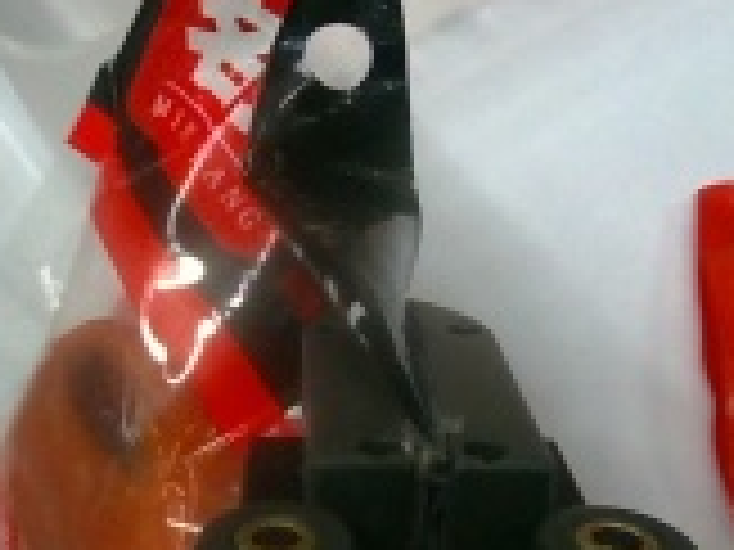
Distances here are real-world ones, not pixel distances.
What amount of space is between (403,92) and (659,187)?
0.134 metres

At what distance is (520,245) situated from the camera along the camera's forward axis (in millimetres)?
227

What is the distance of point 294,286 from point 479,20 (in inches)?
7.37

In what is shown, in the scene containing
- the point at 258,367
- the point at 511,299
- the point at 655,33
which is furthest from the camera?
the point at 655,33

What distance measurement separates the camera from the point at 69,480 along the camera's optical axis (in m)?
0.120

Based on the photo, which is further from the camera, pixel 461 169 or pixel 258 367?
pixel 461 169

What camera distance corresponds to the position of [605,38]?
0.875 feet

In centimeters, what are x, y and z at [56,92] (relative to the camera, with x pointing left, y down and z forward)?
(6.7, -3.9, 20.9)

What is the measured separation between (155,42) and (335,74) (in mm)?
31

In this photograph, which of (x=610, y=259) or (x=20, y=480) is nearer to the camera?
(x=20, y=480)

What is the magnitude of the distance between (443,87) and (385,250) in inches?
6.18

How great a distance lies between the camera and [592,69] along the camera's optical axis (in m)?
0.260

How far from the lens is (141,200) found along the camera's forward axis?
12.7 centimetres

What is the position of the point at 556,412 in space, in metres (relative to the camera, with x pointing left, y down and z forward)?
(-0.038, 0.028, 0.200)

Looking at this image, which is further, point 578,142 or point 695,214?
point 578,142

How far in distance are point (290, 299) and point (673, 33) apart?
194 mm

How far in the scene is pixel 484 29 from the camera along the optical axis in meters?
0.272

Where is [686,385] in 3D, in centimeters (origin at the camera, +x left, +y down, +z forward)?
(-6.4, 2.3, 20.2)

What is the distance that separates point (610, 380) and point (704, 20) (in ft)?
0.378

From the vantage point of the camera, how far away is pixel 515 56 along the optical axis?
265mm

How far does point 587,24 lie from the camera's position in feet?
0.888

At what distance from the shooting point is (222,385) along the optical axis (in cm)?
10.5

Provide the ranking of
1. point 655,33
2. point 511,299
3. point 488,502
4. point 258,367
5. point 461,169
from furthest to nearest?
point 655,33 → point 461,169 → point 511,299 → point 258,367 → point 488,502
